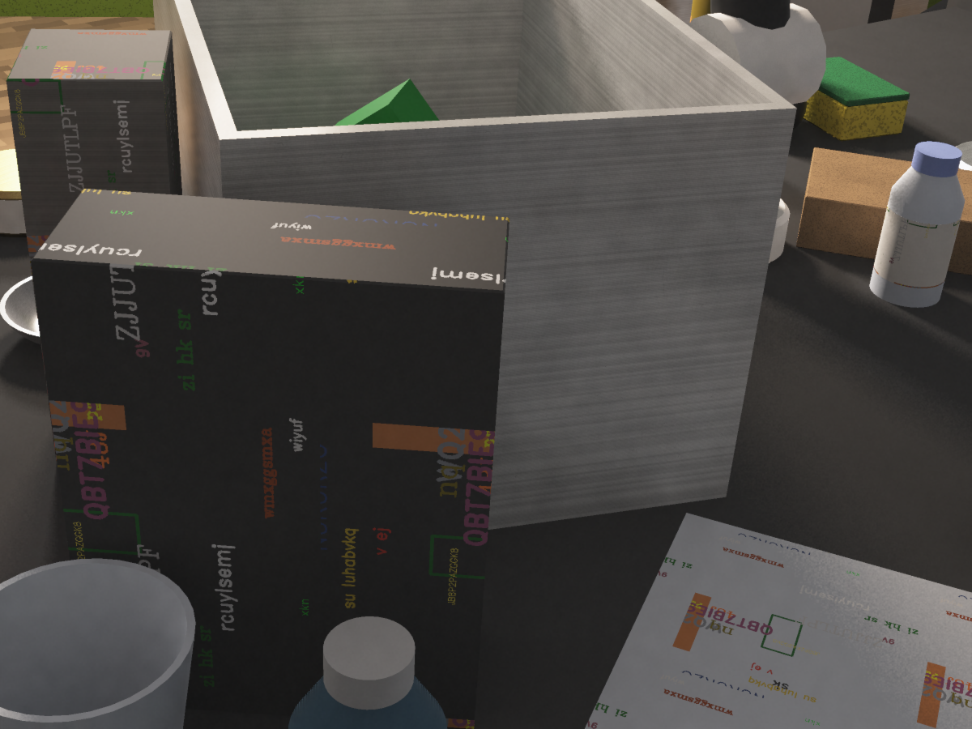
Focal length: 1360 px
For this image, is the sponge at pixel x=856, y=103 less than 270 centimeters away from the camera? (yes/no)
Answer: Yes.
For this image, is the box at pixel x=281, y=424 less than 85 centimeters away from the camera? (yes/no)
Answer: Yes.
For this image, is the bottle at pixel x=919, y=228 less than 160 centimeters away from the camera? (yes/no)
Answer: Yes.
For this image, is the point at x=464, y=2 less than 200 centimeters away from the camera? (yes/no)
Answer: Yes.
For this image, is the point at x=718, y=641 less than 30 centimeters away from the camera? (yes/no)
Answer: No.
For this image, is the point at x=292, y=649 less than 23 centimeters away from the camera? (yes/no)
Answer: No.
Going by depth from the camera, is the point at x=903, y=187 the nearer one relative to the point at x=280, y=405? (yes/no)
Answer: No.
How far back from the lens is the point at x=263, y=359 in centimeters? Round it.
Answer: About 49 centimeters.
